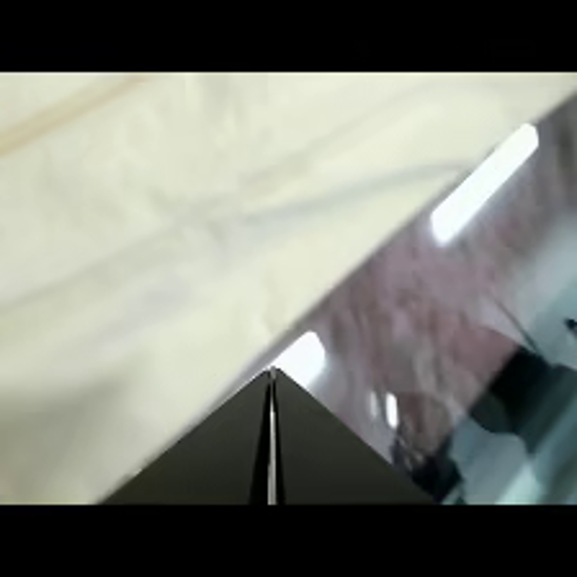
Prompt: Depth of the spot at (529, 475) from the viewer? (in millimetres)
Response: Approximately 508 millimetres

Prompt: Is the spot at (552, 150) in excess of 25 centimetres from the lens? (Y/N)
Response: Y

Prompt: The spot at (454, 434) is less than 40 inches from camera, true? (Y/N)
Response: Y

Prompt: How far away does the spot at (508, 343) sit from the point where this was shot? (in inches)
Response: Approximately 17.5 inches

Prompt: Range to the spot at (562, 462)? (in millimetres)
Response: Approximately 535 millimetres

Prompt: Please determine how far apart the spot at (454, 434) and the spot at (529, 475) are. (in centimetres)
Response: Approximately 12.7 centimetres

